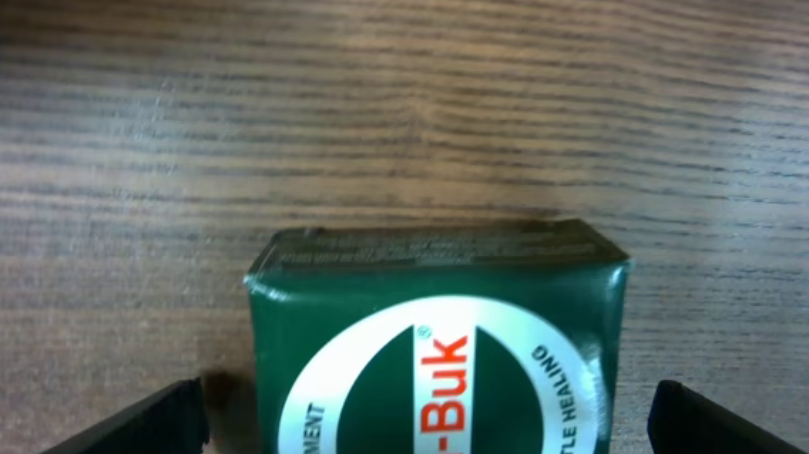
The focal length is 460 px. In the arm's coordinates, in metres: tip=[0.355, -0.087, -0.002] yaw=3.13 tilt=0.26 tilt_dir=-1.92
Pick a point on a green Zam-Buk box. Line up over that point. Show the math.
Green Zam-Buk box: at (437, 330)
Spot straight below the gripper: (426, 403)
Error right in the picture: about 0.001 m
Error up in the picture: about 0.022 m
Picture right, in the arm's axes = (cos(yaw), sin(yaw)) = (cos(3.13), sin(3.13)) = (-1.000, 0.012)
Picture up, in the arm's axes = (-sin(yaw), cos(yaw)) = (-0.012, -1.000)
Move = error right * picture right + error up * picture up = 0.001 * (-1.000, 0.012) + 0.022 * (-0.012, -1.000) = (-0.001, -0.022) m
New position = tip + move = (0.355, -0.087) + (-0.001, -0.022) = (0.354, -0.109) m
Distance to move = sqrt((-0.001)^2 + (-0.022)^2) = 0.022 m
Lined up to begin with (within 0.02 m)? 0.022 >= 0.02, so no
